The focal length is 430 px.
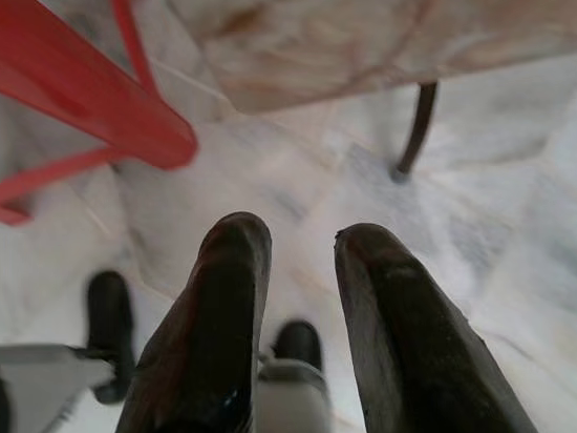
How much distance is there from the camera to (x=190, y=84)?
675mm

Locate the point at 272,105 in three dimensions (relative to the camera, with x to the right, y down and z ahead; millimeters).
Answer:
(-16, -105, 398)

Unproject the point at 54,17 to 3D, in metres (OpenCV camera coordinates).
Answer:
(-0.220, -0.187, 0.392)

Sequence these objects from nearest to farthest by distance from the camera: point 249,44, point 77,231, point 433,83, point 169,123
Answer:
point 249,44
point 433,83
point 169,123
point 77,231

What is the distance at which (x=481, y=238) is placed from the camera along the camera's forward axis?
0.64 metres

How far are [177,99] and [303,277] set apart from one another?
34.6 centimetres

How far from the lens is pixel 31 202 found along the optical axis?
683 millimetres

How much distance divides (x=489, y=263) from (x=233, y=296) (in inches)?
25.57

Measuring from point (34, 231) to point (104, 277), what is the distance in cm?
15.1

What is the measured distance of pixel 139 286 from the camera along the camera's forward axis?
2.178 ft

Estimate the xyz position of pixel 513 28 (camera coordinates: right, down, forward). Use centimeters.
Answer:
(18.2, -15.2, 34.2)

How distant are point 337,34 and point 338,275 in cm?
23.5

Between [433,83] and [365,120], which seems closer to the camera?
[433,83]

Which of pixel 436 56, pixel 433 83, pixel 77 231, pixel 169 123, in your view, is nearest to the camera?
pixel 436 56

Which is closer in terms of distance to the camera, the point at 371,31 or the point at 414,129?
the point at 371,31

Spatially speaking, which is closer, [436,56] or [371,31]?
[371,31]

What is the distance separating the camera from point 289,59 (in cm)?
31.4

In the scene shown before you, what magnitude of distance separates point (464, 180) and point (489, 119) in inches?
3.97

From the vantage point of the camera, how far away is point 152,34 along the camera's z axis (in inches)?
26.92

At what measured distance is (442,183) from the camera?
64.5 cm

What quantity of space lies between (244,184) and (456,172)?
32.5 cm

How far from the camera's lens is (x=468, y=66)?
39.9 cm

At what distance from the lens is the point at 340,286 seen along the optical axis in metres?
0.10
